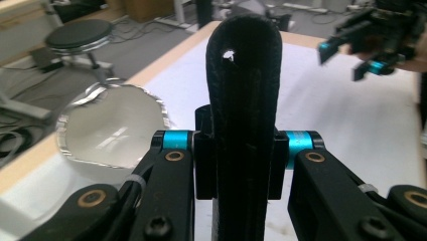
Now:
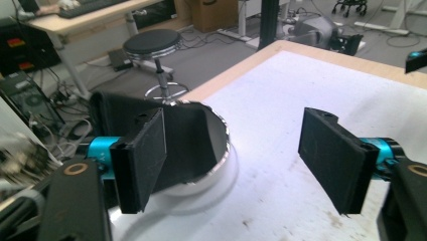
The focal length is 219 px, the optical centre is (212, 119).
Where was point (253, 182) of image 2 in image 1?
hidden
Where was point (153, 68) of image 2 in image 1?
[88, 65]
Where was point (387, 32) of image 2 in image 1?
[311, 11]
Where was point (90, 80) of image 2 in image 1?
[11, 87]
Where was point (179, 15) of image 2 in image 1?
[110, 5]
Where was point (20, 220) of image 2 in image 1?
on the gripper
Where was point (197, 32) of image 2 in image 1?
[133, 23]
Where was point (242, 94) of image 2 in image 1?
[181, 76]
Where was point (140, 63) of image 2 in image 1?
[72, 61]
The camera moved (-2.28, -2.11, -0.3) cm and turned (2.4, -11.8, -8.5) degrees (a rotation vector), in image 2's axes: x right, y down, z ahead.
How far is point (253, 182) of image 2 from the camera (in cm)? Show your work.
Match in image 1: hidden, so can't triangulate
Depth ≈ 33.3 cm
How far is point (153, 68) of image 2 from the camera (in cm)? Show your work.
Match in image 1: (88, 65)
Lens distortion: small
Corrected for the turn = (88, 65) rotated by (-2.4, 11.8, 8.5) degrees = (150, 66)
Parallax in x = 150 - 153 = -3 px, too small to triangulate
Depth ≈ 186.5 cm
